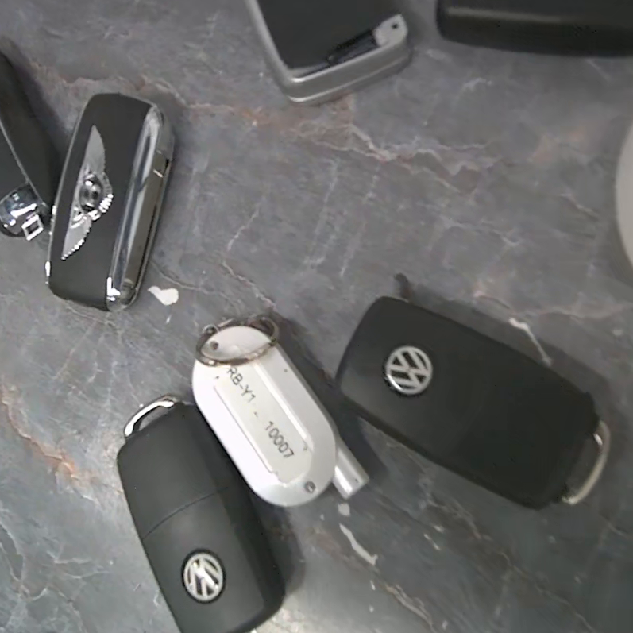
white tagged key (x, y): column 268, row 426
black key position in the image: column 200, row 525
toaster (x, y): Not visible
